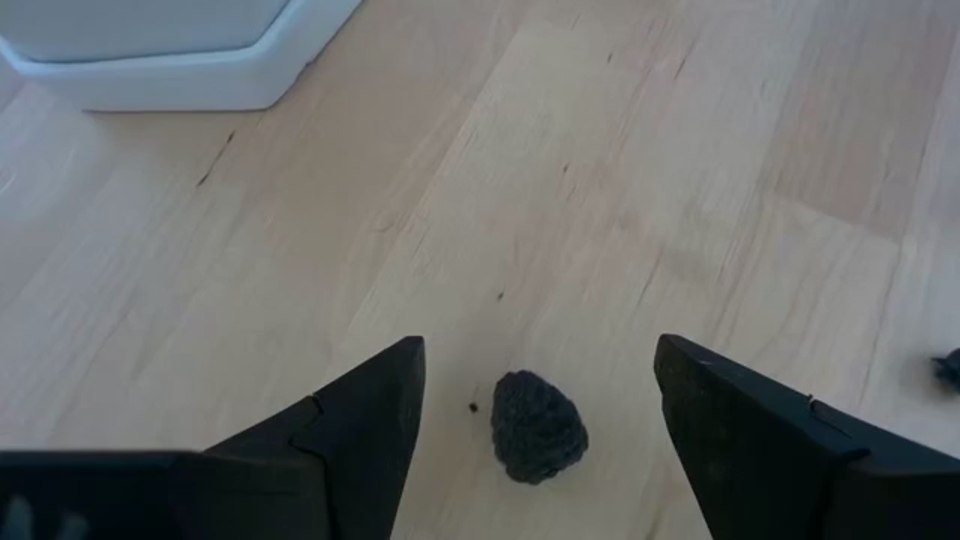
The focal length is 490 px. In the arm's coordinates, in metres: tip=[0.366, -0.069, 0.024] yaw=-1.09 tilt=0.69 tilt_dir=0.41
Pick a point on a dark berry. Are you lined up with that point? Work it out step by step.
Dark berry: pixel (539, 428)
Going straight down, the gripper lands at: (517, 374)
Gap right in the picture ≈ 0.004 m
Gap up in the picture ≈ -0.014 m
Picture right, in the arm's axes = (cos(yaw), sin(yaw)) = (cos(-1.09), sin(-1.09)) = (0.462, -0.887)
Picture up, in the arm's axes = (-sin(yaw), cos(yaw)) = (0.887, 0.462)
Move = gap right * picture right + gap up * picture up = 0.004 * (0.462, -0.887) + (-0.014) * (0.887, 0.462) = (-0.011, -0.010) m
New position = tip + move = (0.366, -0.069) + (-0.011, -0.010) = (0.355, -0.079) m
Distance to move = sqrt((-0.011)^2 + (-0.010)^2) = 0.015 m
Lined up (within 0.02 m)? 0.015 < 0.02, so yes
